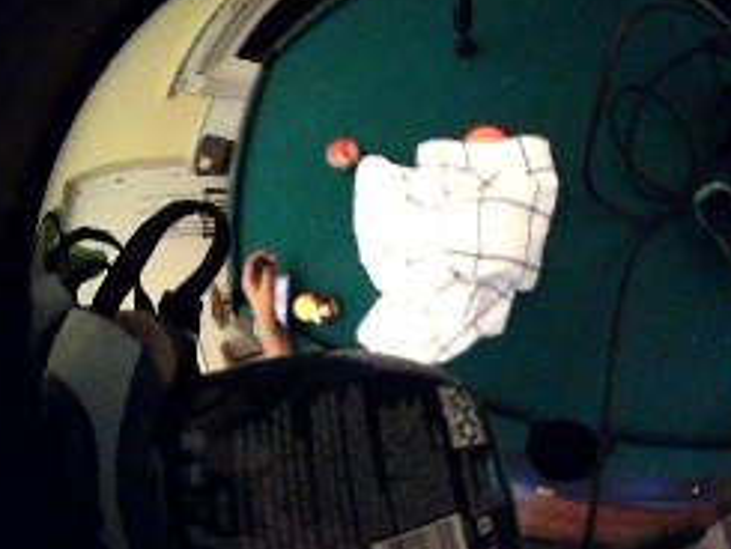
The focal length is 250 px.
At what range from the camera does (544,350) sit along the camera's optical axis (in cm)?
24.2

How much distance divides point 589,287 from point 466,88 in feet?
1.09

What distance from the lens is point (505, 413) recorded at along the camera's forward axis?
28.0 cm

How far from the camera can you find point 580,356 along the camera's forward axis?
0.20m

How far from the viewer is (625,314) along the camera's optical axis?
0.16 m

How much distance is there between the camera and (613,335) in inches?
6.70

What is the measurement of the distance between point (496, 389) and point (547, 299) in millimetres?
153

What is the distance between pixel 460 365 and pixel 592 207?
29.3 centimetres

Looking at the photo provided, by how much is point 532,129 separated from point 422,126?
171 millimetres

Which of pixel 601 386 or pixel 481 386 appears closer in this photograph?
pixel 601 386

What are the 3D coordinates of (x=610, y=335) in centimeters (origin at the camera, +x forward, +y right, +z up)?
(17.3, 27.5, -6.8)

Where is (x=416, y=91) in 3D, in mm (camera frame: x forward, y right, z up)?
(341, 69, 320)

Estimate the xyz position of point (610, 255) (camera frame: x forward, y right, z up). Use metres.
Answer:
(0.175, 0.267, 0.028)

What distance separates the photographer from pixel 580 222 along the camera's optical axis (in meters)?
0.20

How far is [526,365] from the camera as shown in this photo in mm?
260

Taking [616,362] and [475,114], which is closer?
[616,362]

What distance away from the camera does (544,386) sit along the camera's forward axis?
23.8 cm

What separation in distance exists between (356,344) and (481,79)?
525 millimetres

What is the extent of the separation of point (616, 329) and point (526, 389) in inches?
5.86

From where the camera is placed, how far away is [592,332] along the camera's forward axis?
0.19m

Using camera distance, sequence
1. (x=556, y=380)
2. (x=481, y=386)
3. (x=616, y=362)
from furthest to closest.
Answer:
(x=481, y=386), (x=556, y=380), (x=616, y=362)

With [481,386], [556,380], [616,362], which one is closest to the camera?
[616,362]

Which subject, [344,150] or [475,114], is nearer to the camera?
[475,114]
